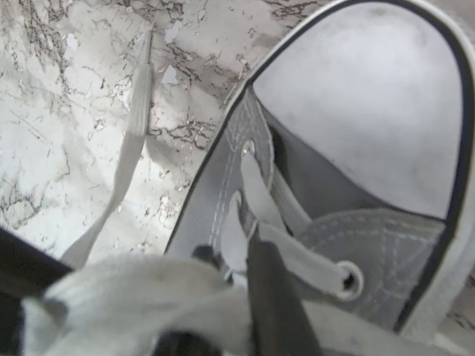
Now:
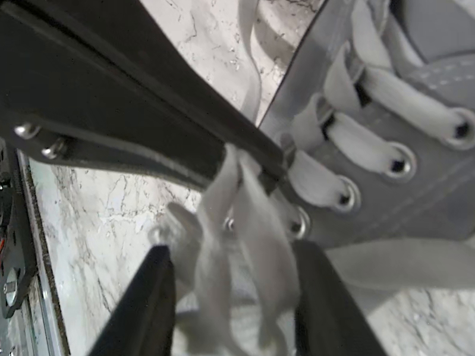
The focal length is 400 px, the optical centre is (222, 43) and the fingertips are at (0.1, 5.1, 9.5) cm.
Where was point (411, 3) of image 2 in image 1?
[292, 159]
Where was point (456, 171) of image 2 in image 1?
[349, 322]
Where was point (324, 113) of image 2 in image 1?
[224, 272]
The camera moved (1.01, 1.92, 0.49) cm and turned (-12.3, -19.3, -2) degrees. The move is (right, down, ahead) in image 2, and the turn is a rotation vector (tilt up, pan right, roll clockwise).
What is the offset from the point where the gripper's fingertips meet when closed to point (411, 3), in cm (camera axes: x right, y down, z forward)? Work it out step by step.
Match in image 1: (292, 159)
Lens distortion: small, but non-square pixels can throw off triangulation
Estimated depth: about 10.8 cm
Right of the camera = (x - centre x) * depth / focal length = (411 - 222) * 10.8 / 400 = 5.1 cm
Down from the camera = (y - centre y) * depth / focal length = (3 - 43) * 10.8 / 400 = -1.1 cm
From the fingertips = (right, down, depth) - fingertips = (5.1, -1.1, 10.8) - (0.1, 5.1, 9.5) = (5.0, -6.2, 1.3) cm
Between the fingers? no
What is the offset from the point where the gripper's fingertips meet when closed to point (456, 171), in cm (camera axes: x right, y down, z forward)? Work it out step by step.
Match in image 1: (349, 322)
Lens distortion: small, but non-square pixels can throw off triangulation
Estimated depth: about 9.5 cm
Right of the camera: about 5.6 cm
Down from the camera: about 2.8 cm
From the fingertips = (right, down, depth) - fingertips = (5.6, 2.8, 9.5) - (0.1, 5.1, 9.5) = (5.5, -2.3, 0.0) cm
Between the fingers? no
